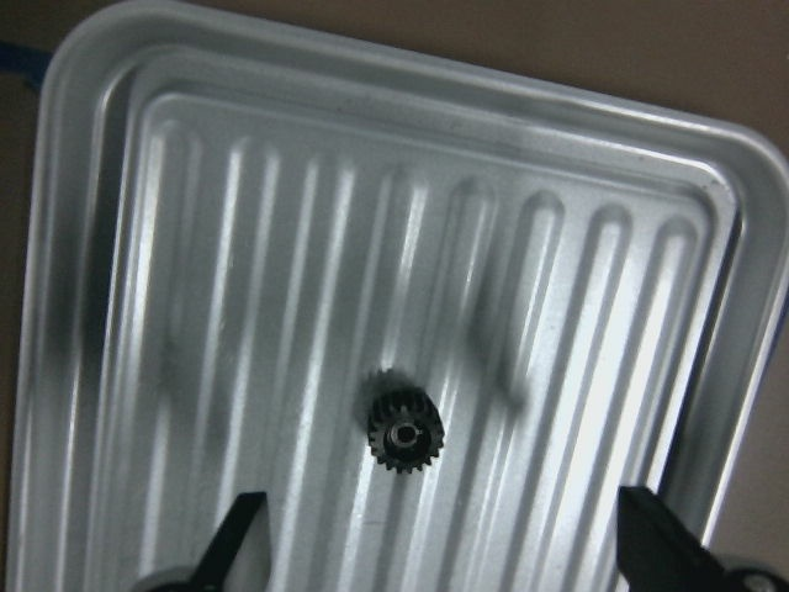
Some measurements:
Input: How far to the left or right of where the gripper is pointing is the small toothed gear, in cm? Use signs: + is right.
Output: -1.0
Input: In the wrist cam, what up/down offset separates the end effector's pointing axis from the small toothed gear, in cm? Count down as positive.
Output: -2.2
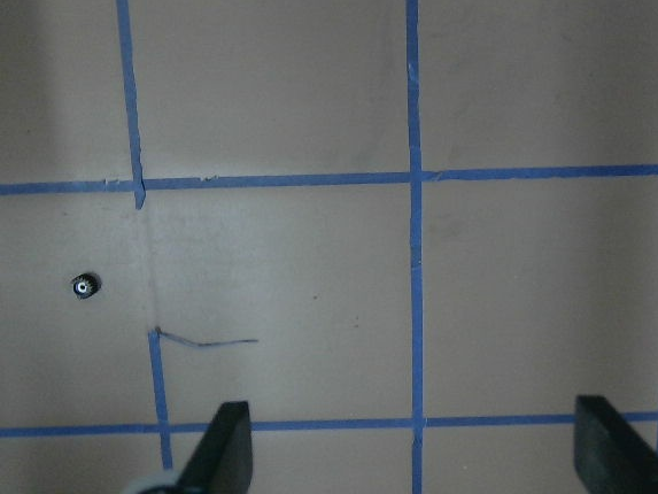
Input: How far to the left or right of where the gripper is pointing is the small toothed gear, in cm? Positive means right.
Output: -27.2
